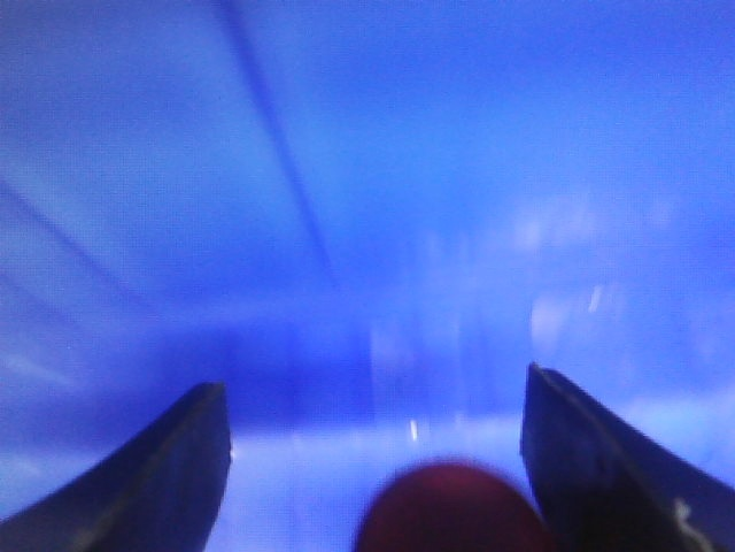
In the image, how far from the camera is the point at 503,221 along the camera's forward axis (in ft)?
0.54

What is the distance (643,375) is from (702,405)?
1.9 centimetres

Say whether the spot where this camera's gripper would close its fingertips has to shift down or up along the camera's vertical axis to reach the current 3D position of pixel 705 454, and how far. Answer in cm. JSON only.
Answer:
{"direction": "down", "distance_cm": 2.8}

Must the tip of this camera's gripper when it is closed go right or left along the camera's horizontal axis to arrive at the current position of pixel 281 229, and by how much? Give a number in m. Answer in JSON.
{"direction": "left", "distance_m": 0.026}

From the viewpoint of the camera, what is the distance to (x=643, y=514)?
0.231 ft

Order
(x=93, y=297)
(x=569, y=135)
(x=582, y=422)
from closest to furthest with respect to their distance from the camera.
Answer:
(x=582, y=422), (x=569, y=135), (x=93, y=297)

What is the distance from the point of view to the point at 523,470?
0.18 m

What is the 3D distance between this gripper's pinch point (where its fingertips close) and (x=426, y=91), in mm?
68

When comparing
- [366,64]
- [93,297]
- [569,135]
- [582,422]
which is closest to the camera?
[582,422]

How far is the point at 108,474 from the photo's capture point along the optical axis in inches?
3.15

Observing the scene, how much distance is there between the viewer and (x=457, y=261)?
0.607 ft

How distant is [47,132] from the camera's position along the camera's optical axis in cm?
12.0

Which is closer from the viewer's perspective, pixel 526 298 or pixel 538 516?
pixel 538 516

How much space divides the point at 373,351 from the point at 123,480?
0.416ft

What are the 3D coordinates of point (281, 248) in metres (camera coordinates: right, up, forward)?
(-0.025, 0.004, 0.171)

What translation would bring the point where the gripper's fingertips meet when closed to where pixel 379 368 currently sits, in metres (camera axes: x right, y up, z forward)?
(0.002, -0.005, 0.081)

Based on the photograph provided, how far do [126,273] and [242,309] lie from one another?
0.141ft

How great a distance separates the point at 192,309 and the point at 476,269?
3.97 inches

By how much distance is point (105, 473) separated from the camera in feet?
0.26

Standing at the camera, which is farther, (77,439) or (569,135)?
(77,439)

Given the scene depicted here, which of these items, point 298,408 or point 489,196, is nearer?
point 489,196

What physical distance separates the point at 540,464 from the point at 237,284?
0.379ft

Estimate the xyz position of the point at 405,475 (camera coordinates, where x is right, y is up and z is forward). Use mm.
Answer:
(8, -41, 110)

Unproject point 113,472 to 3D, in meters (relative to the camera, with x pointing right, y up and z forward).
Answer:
(-0.035, -0.030, 0.081)

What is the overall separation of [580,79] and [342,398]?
0.411 feet

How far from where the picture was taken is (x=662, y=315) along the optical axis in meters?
0.20

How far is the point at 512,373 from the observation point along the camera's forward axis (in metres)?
0.19
